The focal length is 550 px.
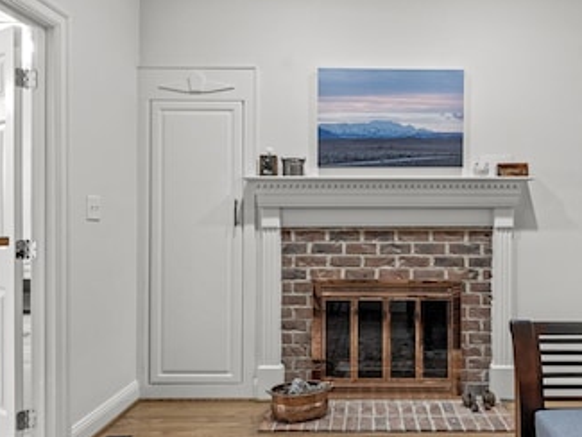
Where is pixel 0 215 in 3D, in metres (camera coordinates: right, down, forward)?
(-1.34, -0.01, 2.77)

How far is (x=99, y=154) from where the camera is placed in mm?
3135

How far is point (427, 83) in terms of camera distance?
133 inches

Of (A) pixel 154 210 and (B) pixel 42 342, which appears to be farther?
(A) pixel 154 210

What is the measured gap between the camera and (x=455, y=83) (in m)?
3.35

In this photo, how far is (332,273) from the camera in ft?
11.4

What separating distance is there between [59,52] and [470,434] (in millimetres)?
2813

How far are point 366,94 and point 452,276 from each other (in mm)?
1282

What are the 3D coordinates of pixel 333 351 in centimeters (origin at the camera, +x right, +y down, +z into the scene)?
(29, 86, 350)

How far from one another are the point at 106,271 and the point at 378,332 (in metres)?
1.65

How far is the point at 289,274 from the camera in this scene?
11.6 feet

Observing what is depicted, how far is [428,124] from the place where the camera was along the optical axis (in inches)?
133

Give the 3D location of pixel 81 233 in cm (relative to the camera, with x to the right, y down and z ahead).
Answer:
(-104, 8, 294)

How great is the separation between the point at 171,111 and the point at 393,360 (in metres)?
2.12

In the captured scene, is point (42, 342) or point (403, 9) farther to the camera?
point (403, 9)

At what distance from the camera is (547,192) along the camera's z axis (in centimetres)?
332

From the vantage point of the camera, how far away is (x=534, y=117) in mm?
3325

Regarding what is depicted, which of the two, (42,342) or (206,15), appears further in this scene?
(206,15)

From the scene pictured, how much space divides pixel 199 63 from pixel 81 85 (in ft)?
2.80

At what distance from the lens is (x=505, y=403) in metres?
3.22

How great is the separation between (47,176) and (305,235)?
58.4 inches
